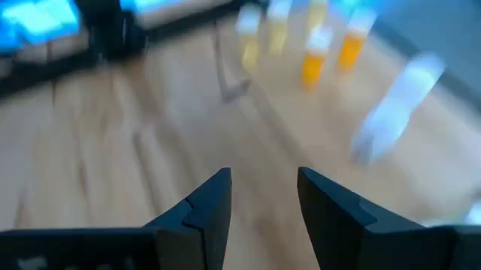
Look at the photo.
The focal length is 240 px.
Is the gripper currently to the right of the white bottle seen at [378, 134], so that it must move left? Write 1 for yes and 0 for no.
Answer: 0
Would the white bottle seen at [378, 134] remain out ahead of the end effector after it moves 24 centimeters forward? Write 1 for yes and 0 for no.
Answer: 0
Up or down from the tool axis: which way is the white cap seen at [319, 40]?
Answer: Up.
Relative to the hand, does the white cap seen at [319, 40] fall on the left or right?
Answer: Right.
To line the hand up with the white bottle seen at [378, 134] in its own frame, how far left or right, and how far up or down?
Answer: Right: 11 centimeters; down: 2 centimeters.
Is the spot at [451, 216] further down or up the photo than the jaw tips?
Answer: Down.
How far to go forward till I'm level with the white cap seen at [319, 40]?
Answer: 19 centimeters.
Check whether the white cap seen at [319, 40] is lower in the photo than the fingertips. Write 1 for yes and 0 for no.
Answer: 0.
